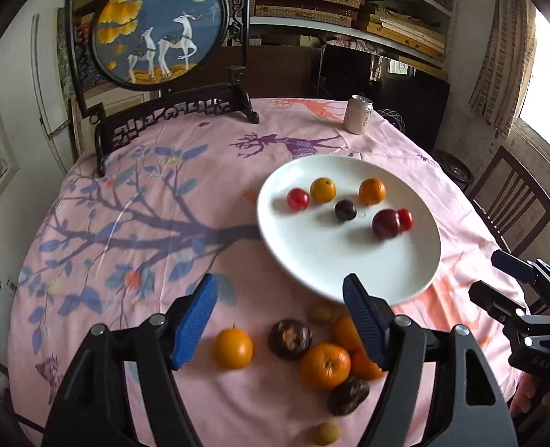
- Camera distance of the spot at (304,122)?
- 501 mm
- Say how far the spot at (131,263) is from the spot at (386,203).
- 369 mm
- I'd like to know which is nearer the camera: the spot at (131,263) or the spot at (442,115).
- the spot at (131,263)
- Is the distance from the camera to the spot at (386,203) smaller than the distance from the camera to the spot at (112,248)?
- no
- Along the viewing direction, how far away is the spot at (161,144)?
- 399 mm
